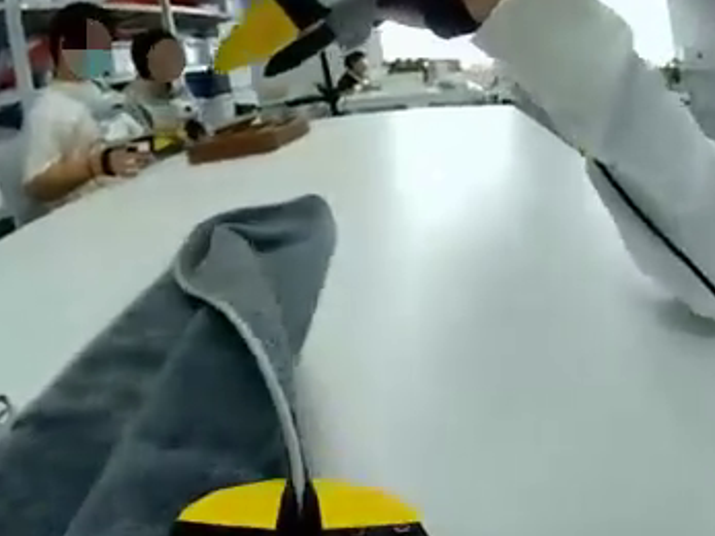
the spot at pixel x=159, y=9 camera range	2799 mm
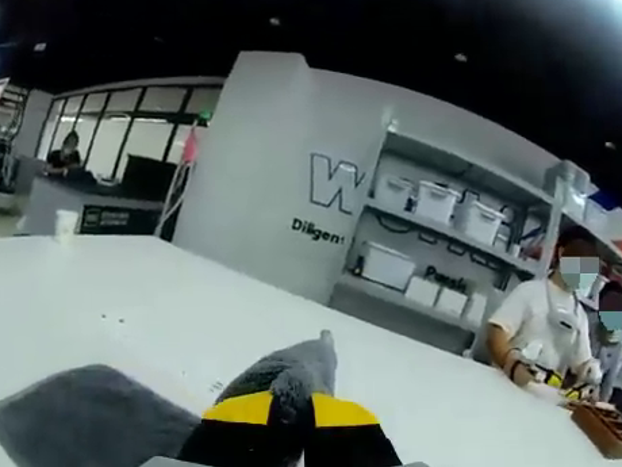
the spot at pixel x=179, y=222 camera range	2806 mm
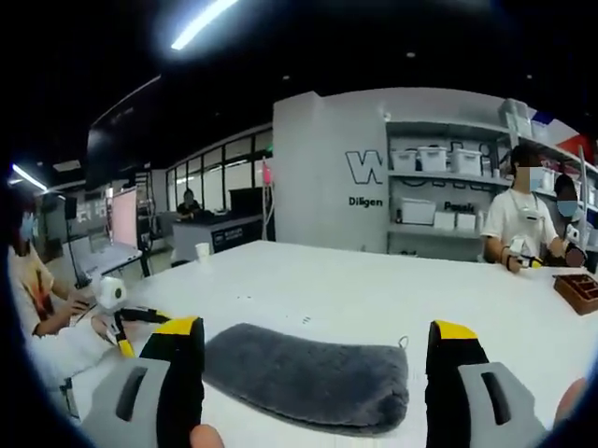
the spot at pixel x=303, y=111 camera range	2592 mm
